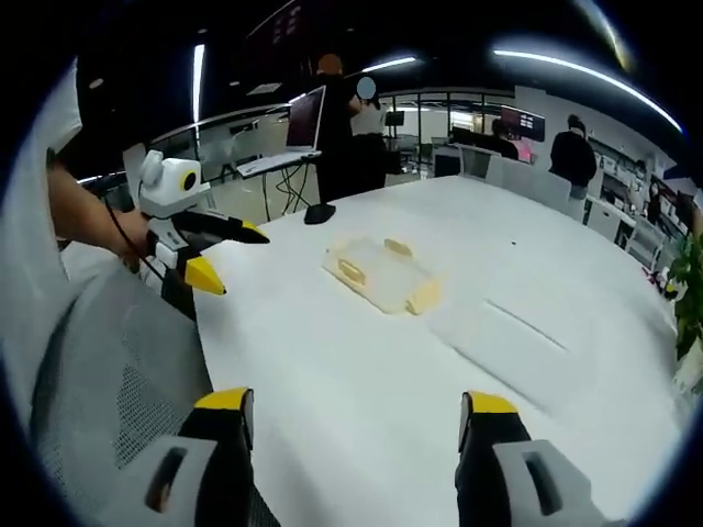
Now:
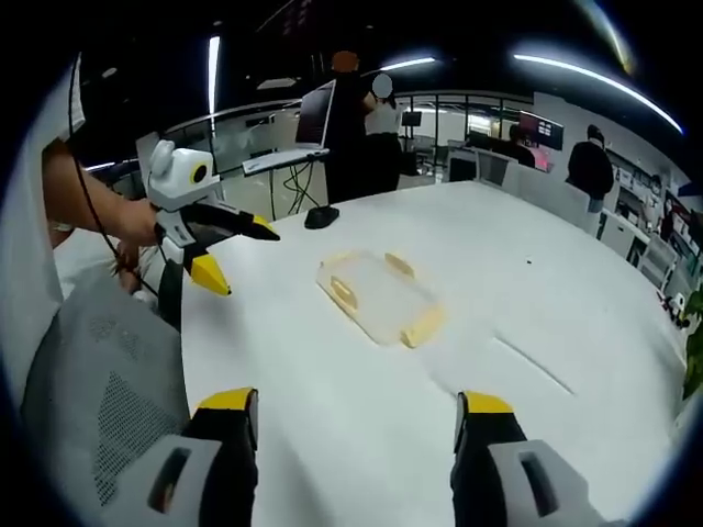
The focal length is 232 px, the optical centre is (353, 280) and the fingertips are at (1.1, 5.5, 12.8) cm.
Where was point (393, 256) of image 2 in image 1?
[393, 241]
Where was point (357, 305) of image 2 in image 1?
[365, 282]
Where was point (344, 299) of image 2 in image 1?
[352, 277]
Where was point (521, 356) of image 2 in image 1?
[514, 320]
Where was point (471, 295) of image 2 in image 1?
[465, 272]
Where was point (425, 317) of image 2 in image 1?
[426, 290]
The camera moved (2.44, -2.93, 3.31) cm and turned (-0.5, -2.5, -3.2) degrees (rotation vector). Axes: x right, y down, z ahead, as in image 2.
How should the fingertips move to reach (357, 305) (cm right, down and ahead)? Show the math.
Same point in image 1: (365, 282)
Lens distortion: small
Without the rotation = (365, 282) rotated by (0.5, 2.5, 3.2) degrees = (375, 281)
Shift in y = 281 - 305 = -24 px
Pixels from centre = 281 - 280 = 1 px
Depth = (focal length * move down - pixels from centre * move ahead) / shift = (232 * (-2.93) - 1 * 3.31) / (-24) = (-679.76 - 3.31) / (-24) = -683.07 / (-24) = 28.5 cm
Right of the camera = (x - centre x) * depth / focal length = (357 - 353) * 28.5 / 232 = 0.5 cm
Down from the camera = (y - centre y) * depth / focal length = (305 - 280) * 28.5 / 232 = 3.1 cm
Offset = (right, down, depth) - fingertips = (0.5, 3.1, 28.5) - (1.1, 5.5, 12.8) = (-0.6, -2.4, 15.7) cm
Between the fingers? no
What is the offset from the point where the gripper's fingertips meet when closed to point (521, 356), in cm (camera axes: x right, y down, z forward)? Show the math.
Same point in image 1: (514, 320)
Lens distortion: too large to triangulate
Depth by eye: about 21.1 cm
Right of the camera: about 20.0 cm
Down from the camera: about 9.0 cm
Offset = (right, down, depth) - fingertips = (20.0, 9.0, 21.1) - (1.1, 5.5, 12.8) = (18.9, 3.5, 8.3) cm
Between the fingers? no
